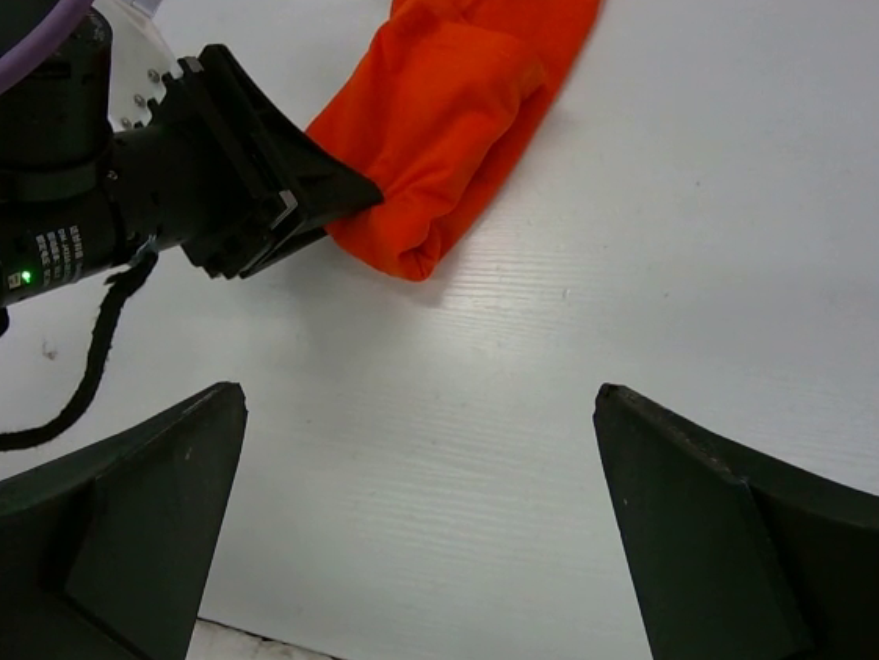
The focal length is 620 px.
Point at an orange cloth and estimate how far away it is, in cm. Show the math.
Location: (441, 110)
Edge pixels: (374, 41), (537, 124)
Apparent size = √((537 − 374)² + (124 − 41)²) = 183 px
Actual size ≈ 11.4 cm
Distance = focal length × actual size ÷ apparent size = 620 × 11.4 ÷ 183 = 38.6 cm
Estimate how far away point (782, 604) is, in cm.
7.0
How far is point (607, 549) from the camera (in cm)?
31.0
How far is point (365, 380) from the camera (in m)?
0.372
